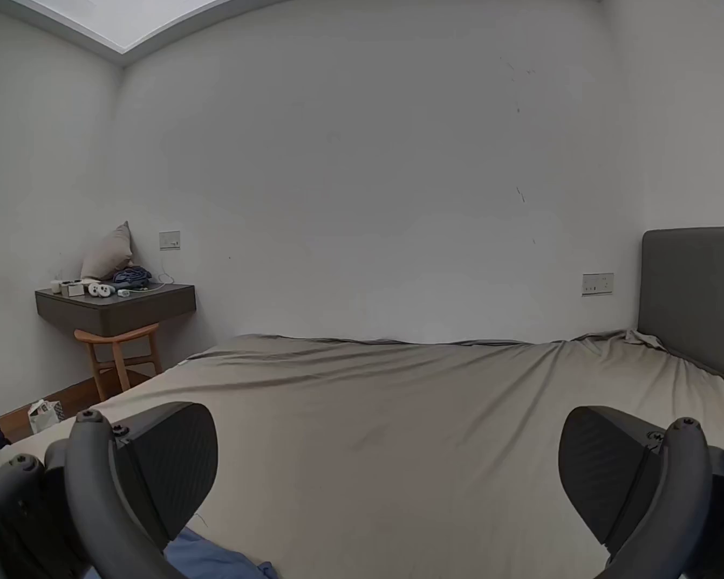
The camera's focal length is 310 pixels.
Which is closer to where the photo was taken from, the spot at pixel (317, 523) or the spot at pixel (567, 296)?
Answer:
the spot at pixel (317, 523)
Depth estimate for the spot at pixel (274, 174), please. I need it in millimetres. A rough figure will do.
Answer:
~1348 millimeters
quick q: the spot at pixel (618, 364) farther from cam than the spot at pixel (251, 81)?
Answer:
no
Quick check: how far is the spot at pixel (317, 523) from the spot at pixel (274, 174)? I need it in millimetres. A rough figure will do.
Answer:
~1354 millimeters
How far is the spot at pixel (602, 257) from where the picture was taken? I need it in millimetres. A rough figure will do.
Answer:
~1097 millimeters
